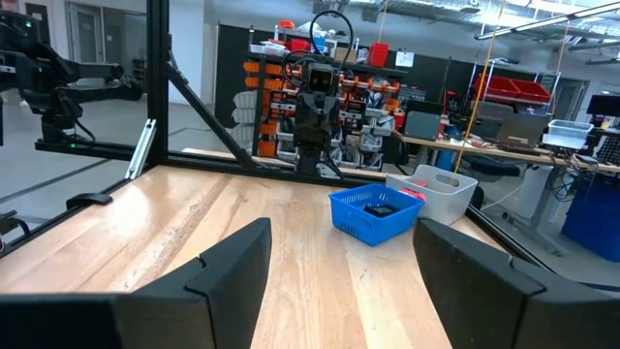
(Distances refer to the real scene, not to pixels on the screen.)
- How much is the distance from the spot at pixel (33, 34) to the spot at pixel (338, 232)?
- 66.9 centimeters
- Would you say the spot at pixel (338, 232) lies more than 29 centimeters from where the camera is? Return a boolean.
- true
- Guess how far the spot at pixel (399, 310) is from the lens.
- 36.6 centimeters
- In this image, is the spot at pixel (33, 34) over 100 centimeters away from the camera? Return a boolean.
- false
